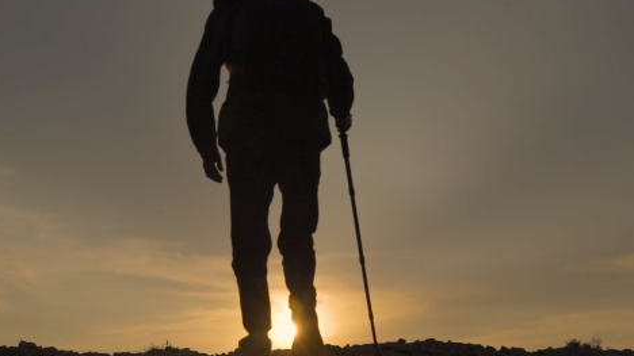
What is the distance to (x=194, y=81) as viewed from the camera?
736cm

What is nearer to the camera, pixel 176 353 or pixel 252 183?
pixel 252 183

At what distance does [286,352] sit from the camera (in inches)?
338

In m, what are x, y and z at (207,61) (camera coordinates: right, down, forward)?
(-1.08, -1.15, 7.29)

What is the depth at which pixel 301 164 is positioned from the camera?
284 inches

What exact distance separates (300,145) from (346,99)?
1035 millimetres

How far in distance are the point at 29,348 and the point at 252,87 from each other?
4.53 metres

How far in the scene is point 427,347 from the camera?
8594 millimetres

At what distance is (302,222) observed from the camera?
7253 mm

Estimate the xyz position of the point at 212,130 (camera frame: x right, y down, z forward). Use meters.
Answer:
(-1.05, -0.48, 7.36)

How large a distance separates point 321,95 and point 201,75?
3.99ft

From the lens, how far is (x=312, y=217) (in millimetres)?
7293

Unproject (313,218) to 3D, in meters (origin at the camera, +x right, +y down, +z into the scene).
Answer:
(-0.04, 0.40, 7.31)

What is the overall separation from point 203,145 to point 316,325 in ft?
6.94

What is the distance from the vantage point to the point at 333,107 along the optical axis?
796cm

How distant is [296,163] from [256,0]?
1.63m

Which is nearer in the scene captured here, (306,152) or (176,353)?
(306,152)

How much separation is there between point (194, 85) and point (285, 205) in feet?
4.92

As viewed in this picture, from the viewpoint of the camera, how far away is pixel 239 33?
7.08 metres

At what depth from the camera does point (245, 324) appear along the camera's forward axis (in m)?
7.09
